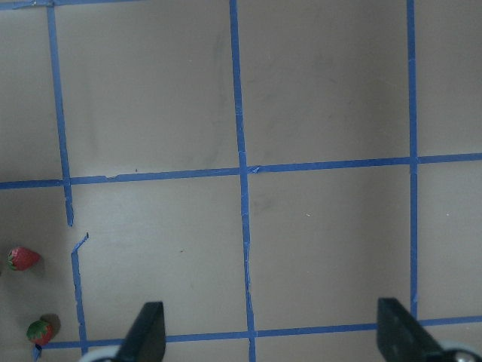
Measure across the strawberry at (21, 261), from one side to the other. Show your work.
Physical size ≈ 3.0 cm
Edge pixels: (18, 270), (27, 249)
Size in the image = √((27 − 18)² + (270 − 249)²) = 23 px
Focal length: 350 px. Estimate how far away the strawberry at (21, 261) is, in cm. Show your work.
Distance from the camera = focal length × physical size ÷ size in the image = 350 × 3.0 ÷ 23 = 45.7 cm
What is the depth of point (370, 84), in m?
0.472
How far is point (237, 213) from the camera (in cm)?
48.9
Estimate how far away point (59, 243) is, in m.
0.490
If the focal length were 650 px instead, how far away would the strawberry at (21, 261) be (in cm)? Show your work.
Distance from the camera = focal length × physical size ÷ size in the image = 650 × 3.0 ÷ 23 = 84.8 cm
